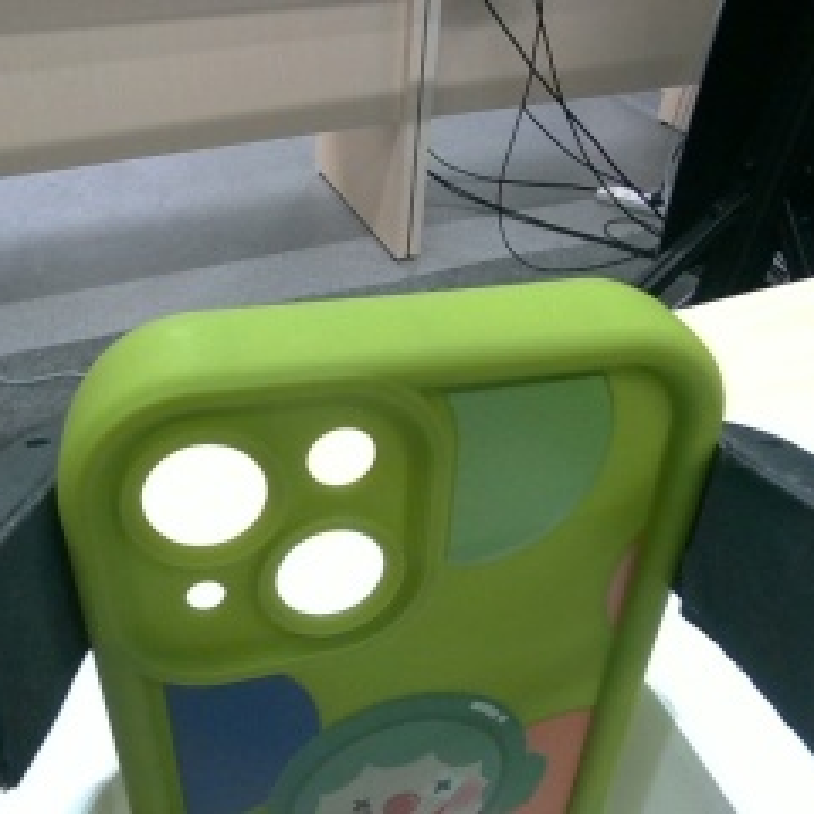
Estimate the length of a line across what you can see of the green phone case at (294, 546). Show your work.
True span ≈ 7.3 cm
Endpoints: (69, 546), (683, 546)
Span in pixels = 683 - 69 = 614 px
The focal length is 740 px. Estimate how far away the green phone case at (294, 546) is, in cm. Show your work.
Distance = focal length × true span / span in pixels = 740 × 7.3 / 614 = 8.8 cm
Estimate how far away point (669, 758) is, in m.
0.20
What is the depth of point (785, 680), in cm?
7.8
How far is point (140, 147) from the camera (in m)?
1.38
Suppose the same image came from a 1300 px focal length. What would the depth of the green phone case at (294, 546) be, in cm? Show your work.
Distance = focal length × true span / span in pixels = 1300 × 7.3 / 614 = 15.5 cm
